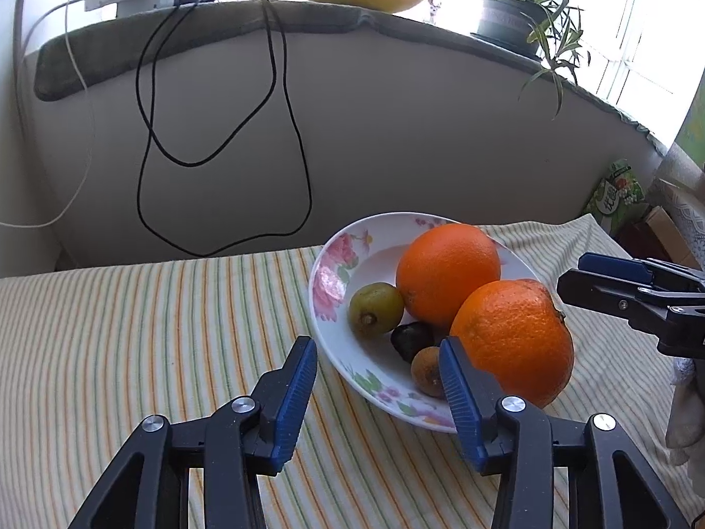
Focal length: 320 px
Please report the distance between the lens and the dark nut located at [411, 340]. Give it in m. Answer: About 0.184 m.
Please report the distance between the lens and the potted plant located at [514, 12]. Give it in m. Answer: About 0.377 m.
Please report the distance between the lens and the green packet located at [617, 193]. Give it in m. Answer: About 0.649 m.
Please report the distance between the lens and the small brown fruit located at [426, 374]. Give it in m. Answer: About 0.161 m.
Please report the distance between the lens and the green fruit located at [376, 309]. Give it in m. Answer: About 0.180 m.
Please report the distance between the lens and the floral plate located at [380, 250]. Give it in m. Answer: About 0.241 m.
